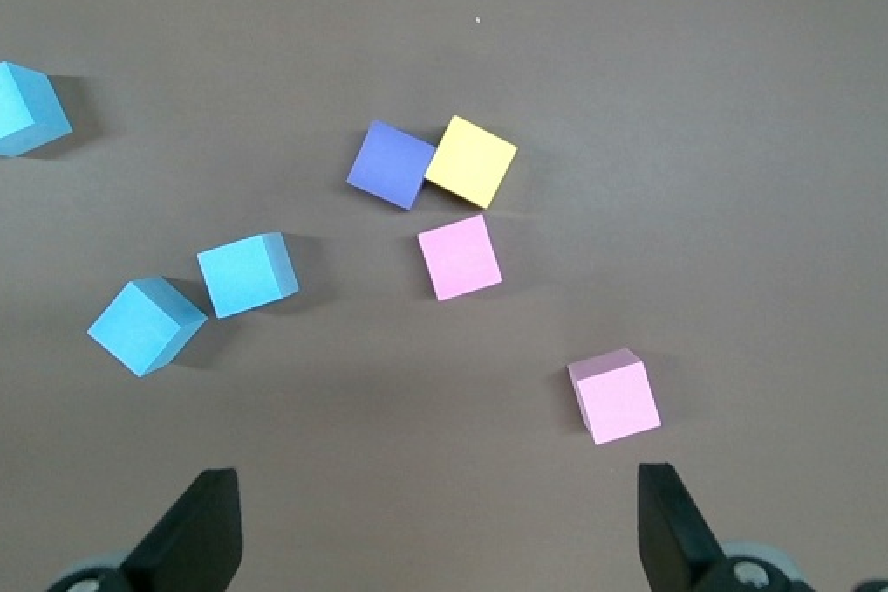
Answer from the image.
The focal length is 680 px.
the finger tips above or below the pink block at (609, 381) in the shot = below
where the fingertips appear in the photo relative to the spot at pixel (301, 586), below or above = above
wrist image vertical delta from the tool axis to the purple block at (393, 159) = 2.8 inches up
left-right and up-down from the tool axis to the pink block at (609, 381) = 4.9 inches right, 4.7 inches down
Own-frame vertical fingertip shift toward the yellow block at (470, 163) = up
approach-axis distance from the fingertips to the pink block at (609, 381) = 16.2 inches
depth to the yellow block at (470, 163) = 23.0 inches
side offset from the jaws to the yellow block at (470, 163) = 0.1 inches right
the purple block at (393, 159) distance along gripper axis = 17.0 inches
